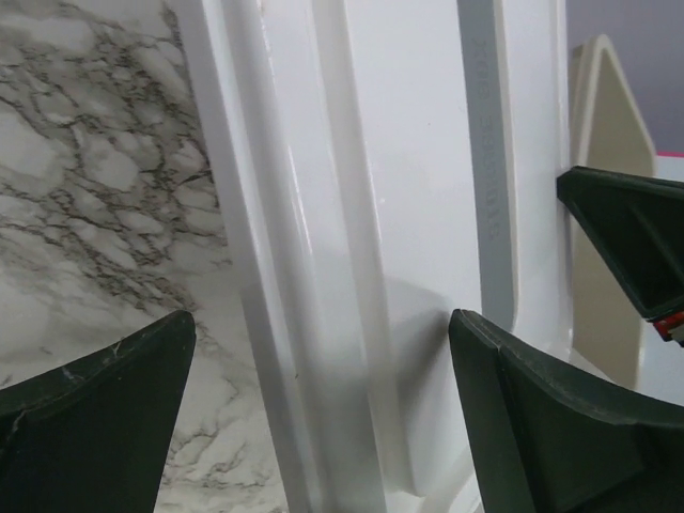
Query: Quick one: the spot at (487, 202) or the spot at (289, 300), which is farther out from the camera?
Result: The spot at (487, 202).
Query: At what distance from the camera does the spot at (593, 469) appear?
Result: Approximately 66 mm.
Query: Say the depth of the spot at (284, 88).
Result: Approximately 98 mm.
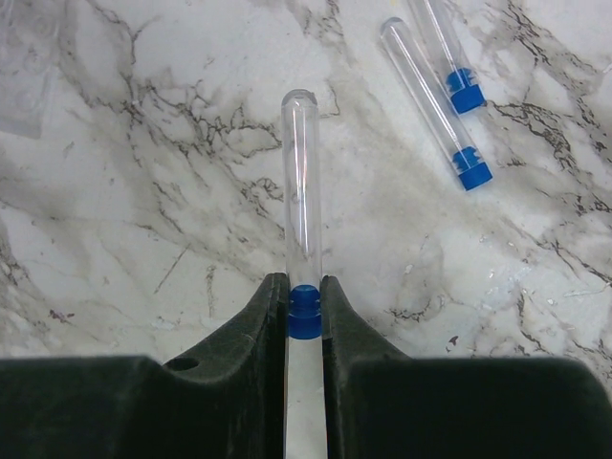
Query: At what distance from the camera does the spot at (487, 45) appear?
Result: Approximately 183 mm.
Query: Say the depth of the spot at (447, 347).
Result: Approximately 189 mm.
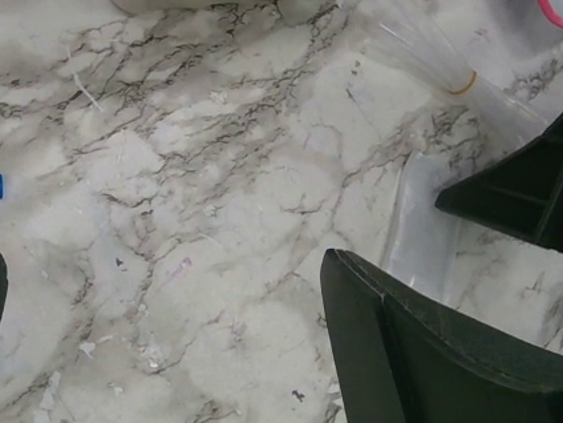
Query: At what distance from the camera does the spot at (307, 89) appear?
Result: Approximately 376 mm.
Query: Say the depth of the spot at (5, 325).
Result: Approximately 265 mm.
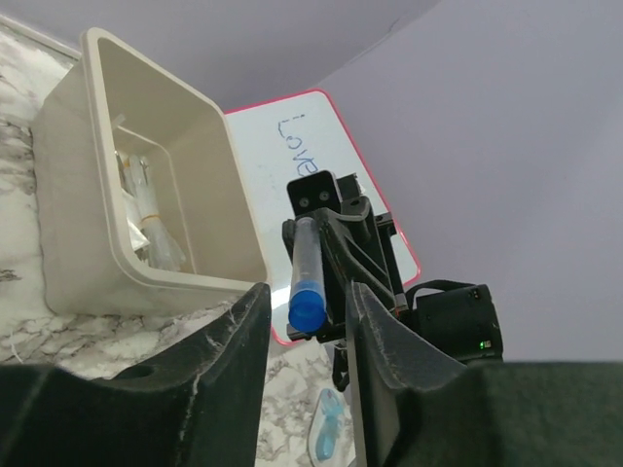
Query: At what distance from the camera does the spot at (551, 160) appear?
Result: Approximately 722 mm.
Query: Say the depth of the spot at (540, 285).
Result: Approximately 721 mm.
